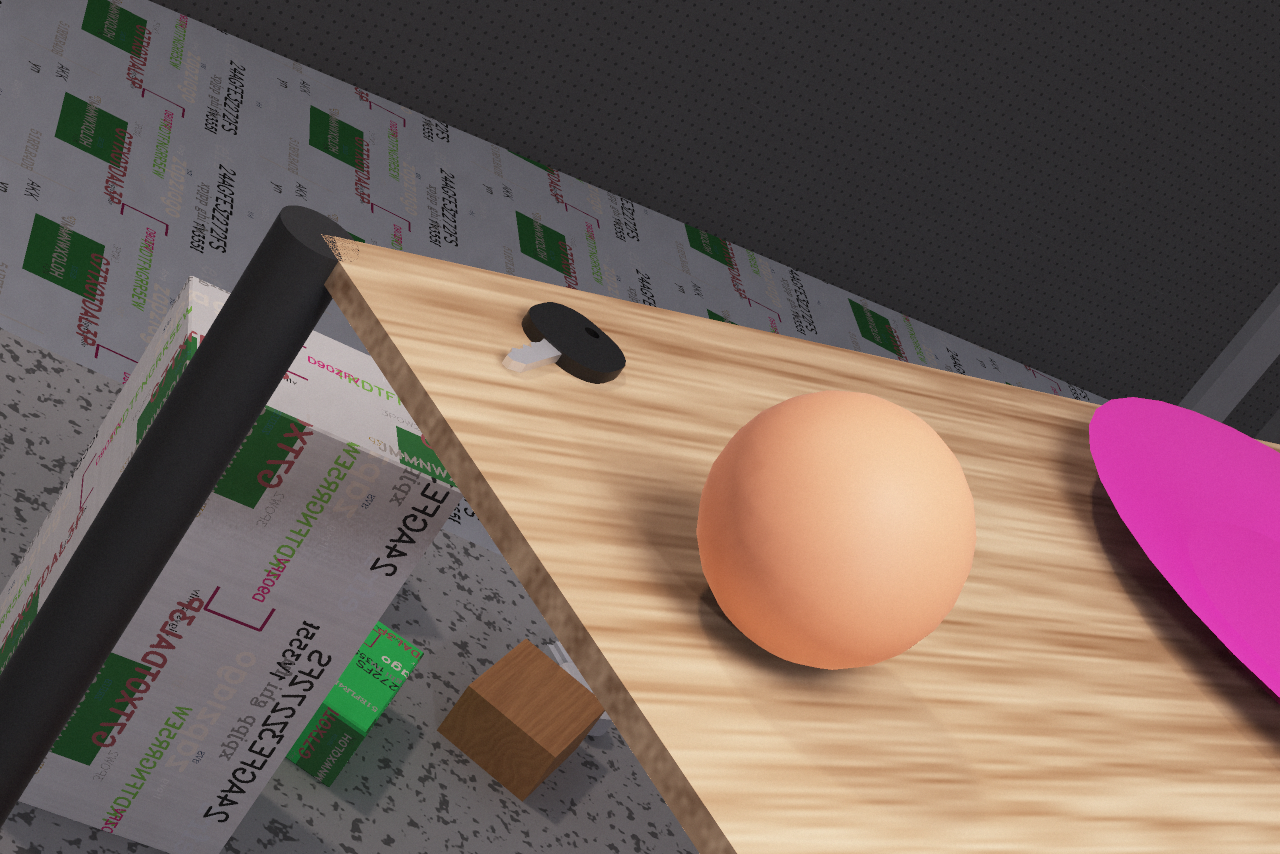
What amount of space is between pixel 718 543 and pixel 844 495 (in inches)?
1.14

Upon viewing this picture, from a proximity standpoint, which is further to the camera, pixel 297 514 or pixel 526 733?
pixel 526 733

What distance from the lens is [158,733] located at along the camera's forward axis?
787mm

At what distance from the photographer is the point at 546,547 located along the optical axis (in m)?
0.476

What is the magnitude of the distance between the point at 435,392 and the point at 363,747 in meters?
0.451

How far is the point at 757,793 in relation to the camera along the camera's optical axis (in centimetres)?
44.7

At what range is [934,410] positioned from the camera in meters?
0.664

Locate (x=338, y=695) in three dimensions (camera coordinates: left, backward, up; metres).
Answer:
(0.112, -0.891, -0.100)

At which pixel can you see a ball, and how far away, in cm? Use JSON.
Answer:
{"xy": [836, 529], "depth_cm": 46.0}

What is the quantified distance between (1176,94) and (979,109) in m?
0.399

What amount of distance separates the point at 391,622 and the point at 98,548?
1.487 feet

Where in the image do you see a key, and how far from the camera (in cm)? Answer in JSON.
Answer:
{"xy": [566, 345], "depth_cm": 55.0}

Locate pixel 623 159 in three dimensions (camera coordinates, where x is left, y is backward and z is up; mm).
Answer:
(29, -4144, 463)

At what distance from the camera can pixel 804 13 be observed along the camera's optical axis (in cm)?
407.0

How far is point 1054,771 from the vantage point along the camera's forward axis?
0.526 m

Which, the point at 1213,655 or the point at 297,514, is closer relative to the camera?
the point at 1213,655

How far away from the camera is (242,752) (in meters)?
0.796

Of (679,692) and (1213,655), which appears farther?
(1213,655)

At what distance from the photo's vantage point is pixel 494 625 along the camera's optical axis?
3.463 feet
